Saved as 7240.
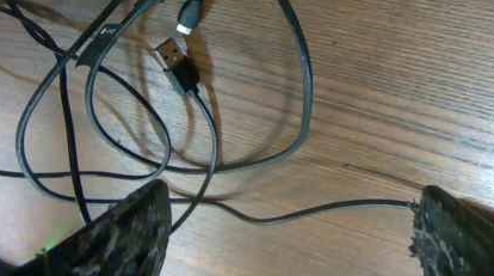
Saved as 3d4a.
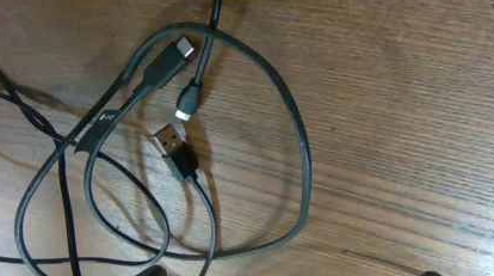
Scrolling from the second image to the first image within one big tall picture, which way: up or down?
down
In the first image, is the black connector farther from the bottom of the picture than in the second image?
yes
